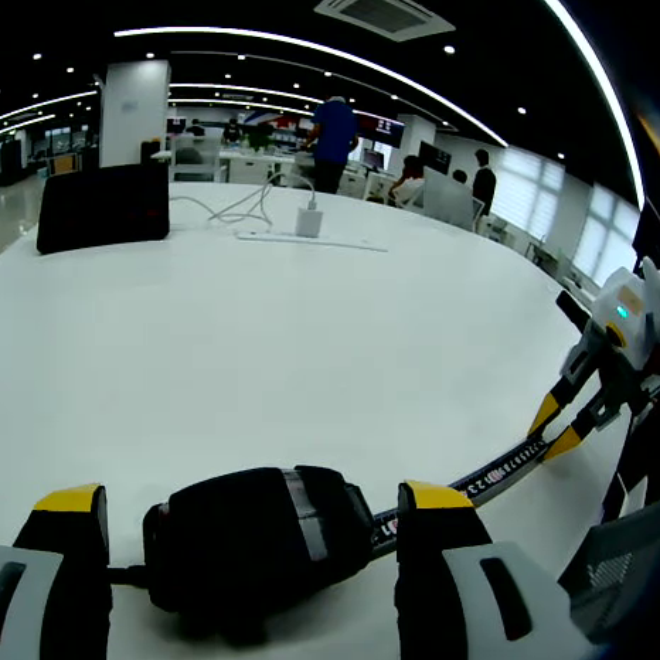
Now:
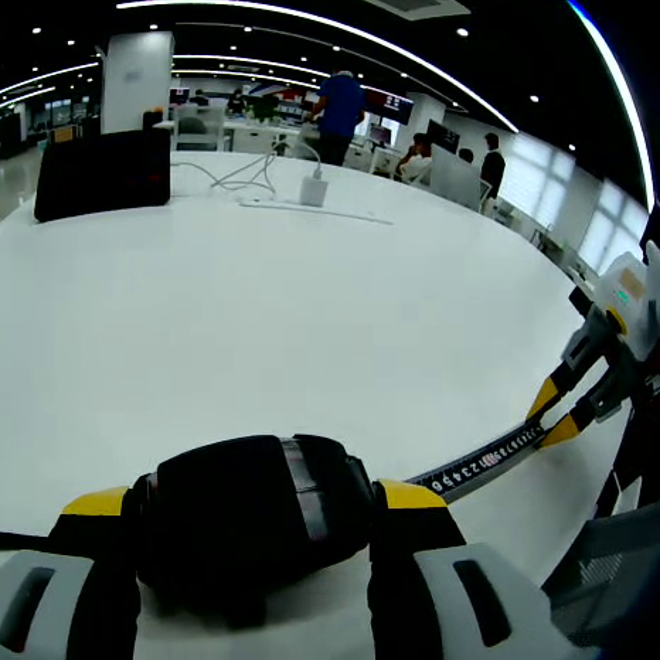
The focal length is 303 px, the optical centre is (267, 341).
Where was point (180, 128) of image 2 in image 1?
[177, 158]
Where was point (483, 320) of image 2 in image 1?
[480, 342]
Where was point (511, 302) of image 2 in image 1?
[508, 321]
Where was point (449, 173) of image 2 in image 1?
[442, 195]
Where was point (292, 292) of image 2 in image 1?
[291, 326]
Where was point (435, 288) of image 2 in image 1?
[432, 313]
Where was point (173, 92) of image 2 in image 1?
[170, 122]
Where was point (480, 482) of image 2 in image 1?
[486, 497]
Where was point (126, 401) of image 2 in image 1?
[133, 436]
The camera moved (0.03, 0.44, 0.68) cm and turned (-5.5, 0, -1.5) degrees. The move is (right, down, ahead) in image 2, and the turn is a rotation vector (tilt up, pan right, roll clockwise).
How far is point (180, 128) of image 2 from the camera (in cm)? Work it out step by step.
Same point in image 1: (177, 158)
Lens distortion: too large to triangulate
Depth ≈ 234.7 cm
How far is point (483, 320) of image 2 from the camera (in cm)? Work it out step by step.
Same point in image 1: (480, 342)
Lens distortion: too large to triangulate
Depth ≈ 31.8 cm
